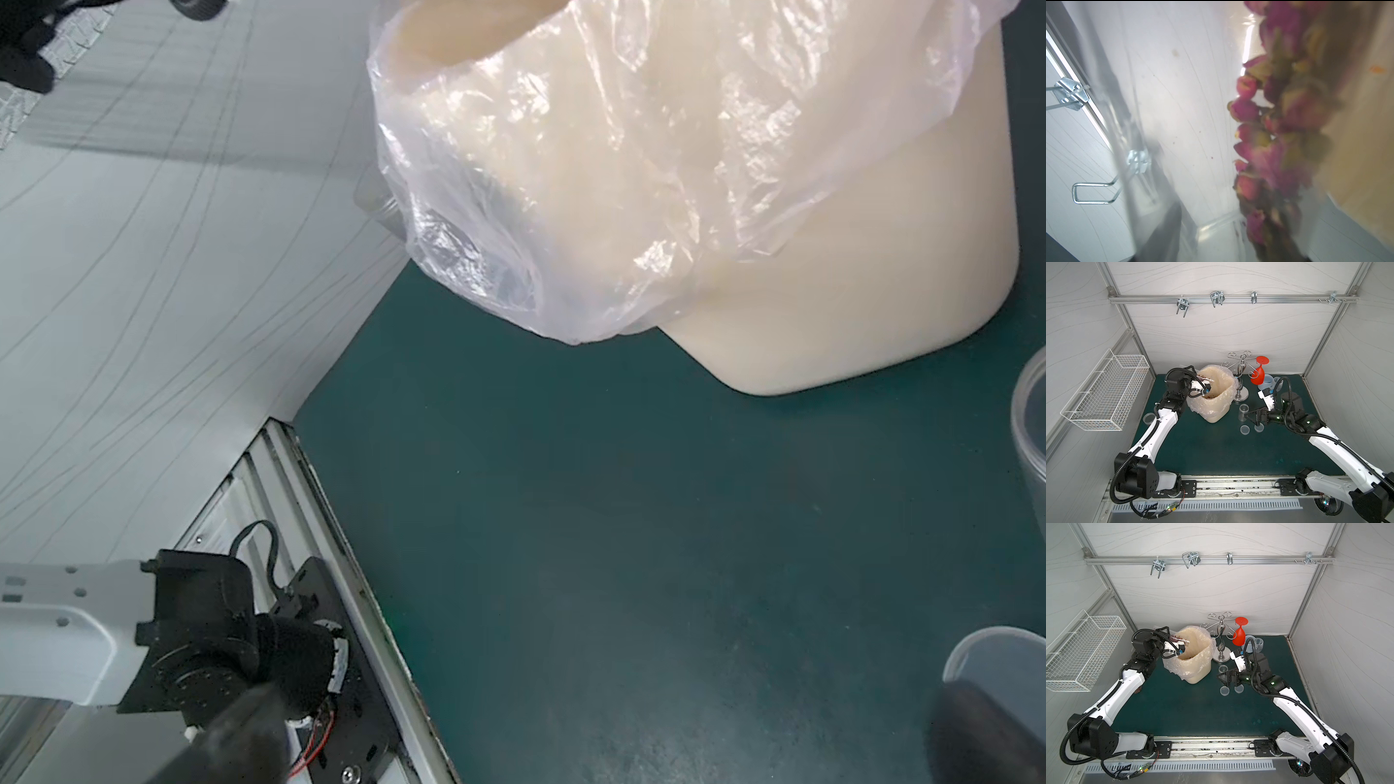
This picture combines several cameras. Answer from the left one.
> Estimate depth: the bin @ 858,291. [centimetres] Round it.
28 centimetres
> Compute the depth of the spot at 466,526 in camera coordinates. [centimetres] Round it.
51 centimetres
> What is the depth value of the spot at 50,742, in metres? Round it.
0.77 metres
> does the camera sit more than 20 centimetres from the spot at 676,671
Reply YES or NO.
YES
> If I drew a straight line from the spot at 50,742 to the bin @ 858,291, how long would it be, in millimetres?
890 millimetres
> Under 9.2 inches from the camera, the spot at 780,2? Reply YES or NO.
YES
